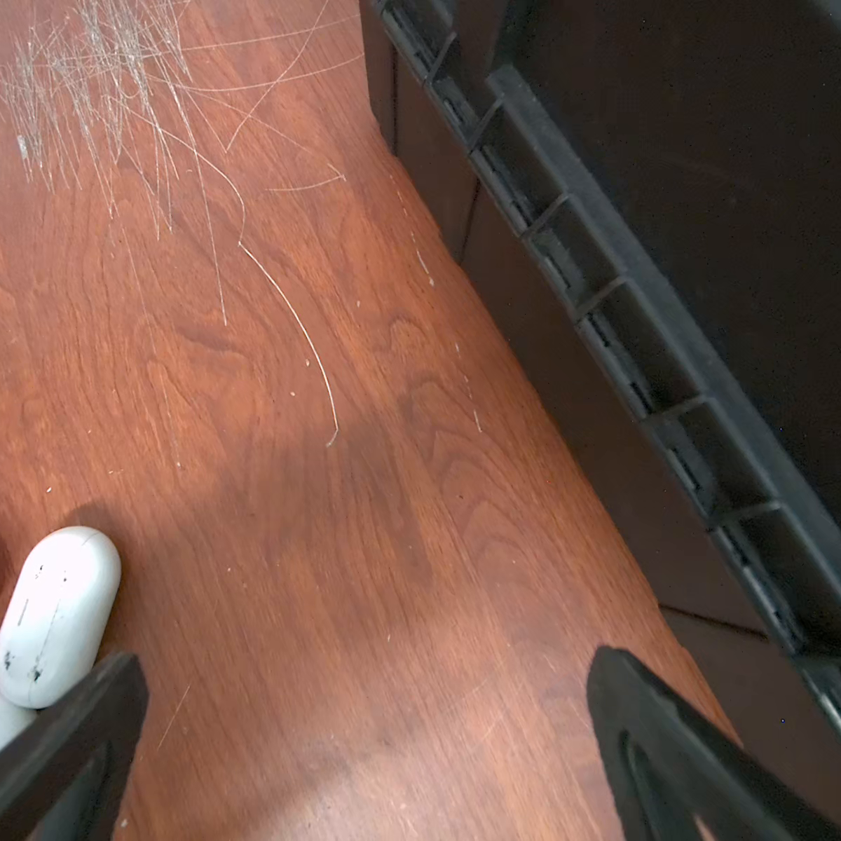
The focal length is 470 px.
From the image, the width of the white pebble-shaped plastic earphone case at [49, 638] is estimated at 39 mm.
